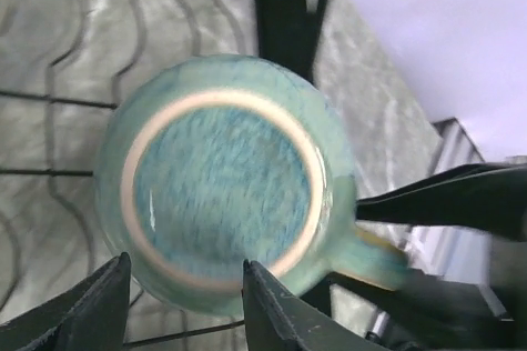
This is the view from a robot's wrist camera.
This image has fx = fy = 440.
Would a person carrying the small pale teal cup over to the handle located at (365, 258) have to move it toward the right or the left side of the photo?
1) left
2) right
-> 2) right
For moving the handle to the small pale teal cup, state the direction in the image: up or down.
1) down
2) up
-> 2) up
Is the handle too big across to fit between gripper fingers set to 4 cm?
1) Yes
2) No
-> 2) No
